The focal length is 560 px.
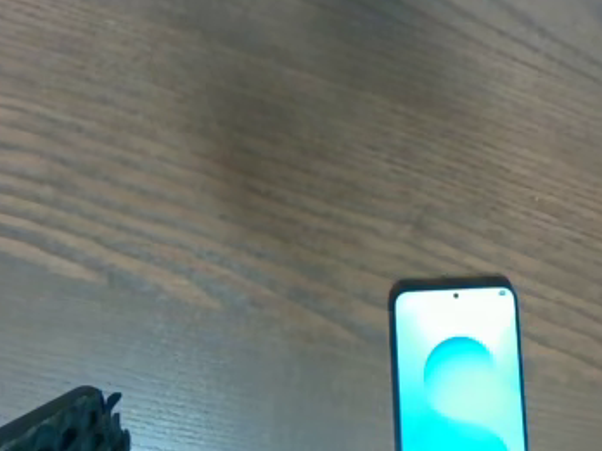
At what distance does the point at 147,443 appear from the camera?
0.29m

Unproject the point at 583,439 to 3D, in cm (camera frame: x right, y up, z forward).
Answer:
(16.8, -12.8, 31.5)

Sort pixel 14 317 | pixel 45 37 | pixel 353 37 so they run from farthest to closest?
pixel 353 37, pixel 45 37, pixel 14 317

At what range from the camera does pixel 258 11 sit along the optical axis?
0.33m

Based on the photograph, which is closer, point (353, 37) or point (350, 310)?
point (350, 310)

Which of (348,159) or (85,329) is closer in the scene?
(85,329)

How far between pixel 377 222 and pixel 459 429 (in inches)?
4.83

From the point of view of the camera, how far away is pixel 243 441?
29.5cm

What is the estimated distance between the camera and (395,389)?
0.30 metres

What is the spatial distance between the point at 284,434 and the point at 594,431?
0.18 m

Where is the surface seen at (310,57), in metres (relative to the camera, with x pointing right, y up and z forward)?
(0.007, 0.098, 0.329)

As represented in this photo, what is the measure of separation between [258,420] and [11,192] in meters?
0.17

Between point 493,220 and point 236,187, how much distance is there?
15.2 centimetres

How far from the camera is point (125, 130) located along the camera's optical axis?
0.31 metres

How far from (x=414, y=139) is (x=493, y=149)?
52 millimetres

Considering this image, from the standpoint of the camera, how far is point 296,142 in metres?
0.32

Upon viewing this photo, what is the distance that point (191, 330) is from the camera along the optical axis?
300 mm

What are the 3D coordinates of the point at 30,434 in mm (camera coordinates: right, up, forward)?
(-37, -29, 82)

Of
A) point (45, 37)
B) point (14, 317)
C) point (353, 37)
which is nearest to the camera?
point (14, 317)

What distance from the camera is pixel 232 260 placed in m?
0.31

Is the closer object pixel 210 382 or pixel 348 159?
pixel 210 382

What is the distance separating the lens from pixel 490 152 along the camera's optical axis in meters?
0.33

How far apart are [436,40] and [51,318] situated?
26.5 centimetres
